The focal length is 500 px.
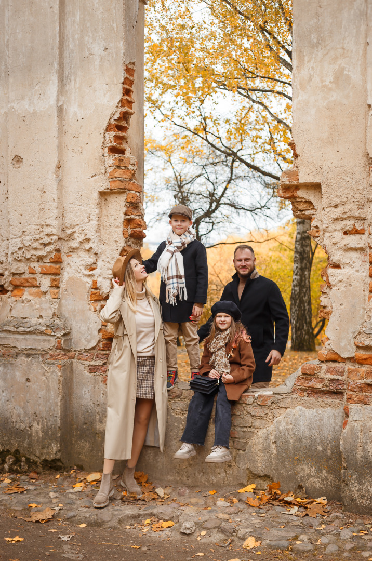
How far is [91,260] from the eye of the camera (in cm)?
507

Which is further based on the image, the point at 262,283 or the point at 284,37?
the point at 284,37

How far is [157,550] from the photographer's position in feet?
11.7

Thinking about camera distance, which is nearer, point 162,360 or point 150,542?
point 150,542

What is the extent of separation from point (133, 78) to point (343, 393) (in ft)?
12.0

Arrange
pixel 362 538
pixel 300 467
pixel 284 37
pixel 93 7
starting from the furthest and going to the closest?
pixel 284 37, pixel 93 7, pixel 300 467, pixel 362 538

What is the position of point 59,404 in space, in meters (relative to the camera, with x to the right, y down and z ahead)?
(-1.25, 1.22, 4.91)

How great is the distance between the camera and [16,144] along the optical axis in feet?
17.5

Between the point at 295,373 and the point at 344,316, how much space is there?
0.77m

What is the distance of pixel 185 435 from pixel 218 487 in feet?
1.94

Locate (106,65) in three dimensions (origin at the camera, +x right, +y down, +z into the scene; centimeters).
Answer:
(-80, -216, 499)

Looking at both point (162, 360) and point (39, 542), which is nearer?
point (39, 542)

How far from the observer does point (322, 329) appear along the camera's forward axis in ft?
51.3

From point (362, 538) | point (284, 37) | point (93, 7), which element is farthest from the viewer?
point (284, 37)

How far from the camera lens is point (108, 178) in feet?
16.3

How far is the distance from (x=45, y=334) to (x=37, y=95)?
2507 mm

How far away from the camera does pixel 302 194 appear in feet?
14.7

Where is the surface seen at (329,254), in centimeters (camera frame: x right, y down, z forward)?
(124, -22, 430)

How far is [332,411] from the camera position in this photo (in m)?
4.20

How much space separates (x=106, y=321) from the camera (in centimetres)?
438

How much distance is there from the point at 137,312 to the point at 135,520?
5.66ft

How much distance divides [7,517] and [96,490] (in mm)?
787

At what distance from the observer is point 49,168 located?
518 centimetres
